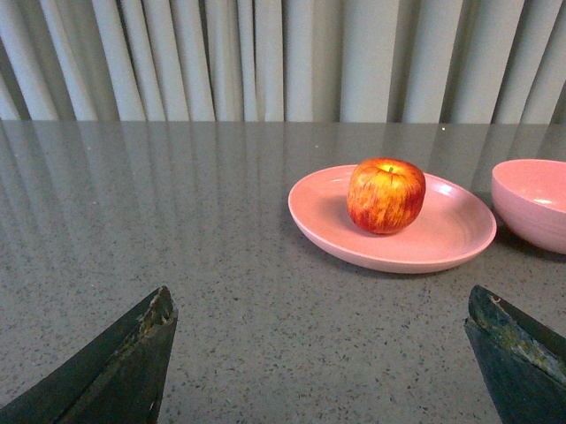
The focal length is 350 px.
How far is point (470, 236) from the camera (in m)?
0.328
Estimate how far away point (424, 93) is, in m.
0.690
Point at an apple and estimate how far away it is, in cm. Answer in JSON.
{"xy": [387, 187], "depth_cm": 30.0}
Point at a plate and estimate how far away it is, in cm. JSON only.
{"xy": [455, 225], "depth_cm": 35.1}
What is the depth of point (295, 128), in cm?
68.0
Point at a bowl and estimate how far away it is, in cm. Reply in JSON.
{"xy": [527, 185], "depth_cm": 37.8}
